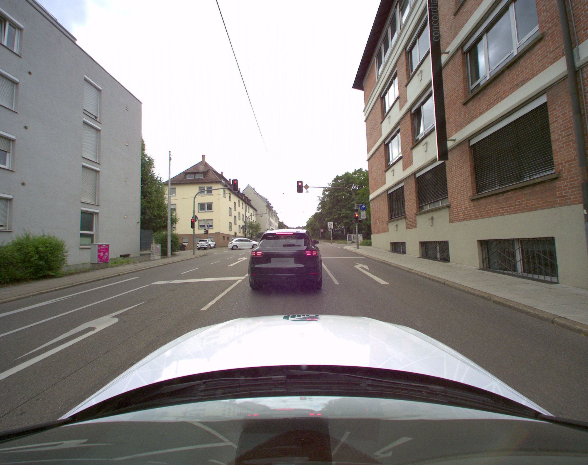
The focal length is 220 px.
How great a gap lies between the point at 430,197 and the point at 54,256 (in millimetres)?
17063

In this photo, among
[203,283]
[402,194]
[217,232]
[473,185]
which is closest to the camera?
[203,283]

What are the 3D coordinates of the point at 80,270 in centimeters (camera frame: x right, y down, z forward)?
(-1043, 186, 1055)

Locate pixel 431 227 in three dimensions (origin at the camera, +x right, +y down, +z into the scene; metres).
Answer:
(6.52, -0.19, 10.73)

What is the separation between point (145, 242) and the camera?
61.4ft

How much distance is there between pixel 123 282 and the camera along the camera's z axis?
822 cm

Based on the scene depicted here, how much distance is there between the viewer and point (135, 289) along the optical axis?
682cm

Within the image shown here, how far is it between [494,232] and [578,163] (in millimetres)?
2801

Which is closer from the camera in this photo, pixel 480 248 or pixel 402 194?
pixel 480 248

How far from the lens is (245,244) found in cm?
2763

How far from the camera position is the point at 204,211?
37.8 metres

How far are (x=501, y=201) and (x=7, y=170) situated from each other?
779 inches

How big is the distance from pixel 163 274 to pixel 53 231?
24.8 ft

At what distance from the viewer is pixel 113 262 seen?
46.1ft

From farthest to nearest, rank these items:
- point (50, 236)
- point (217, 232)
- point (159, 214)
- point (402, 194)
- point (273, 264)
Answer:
1. point (217, 232)
2. point (159, 214)
3. point (402, 194)
4. point (50, 236)
5. point (273, 264)

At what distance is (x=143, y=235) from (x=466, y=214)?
22.2 m

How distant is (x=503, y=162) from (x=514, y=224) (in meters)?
2.02

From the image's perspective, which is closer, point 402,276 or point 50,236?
point 402,276

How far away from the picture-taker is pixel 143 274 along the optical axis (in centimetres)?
1022

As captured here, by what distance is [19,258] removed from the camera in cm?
804

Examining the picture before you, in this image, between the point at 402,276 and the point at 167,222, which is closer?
the point at 402,276

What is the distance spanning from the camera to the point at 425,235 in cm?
1120

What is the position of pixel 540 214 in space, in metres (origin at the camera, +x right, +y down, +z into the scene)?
(6.47, -0.44, 5.87)
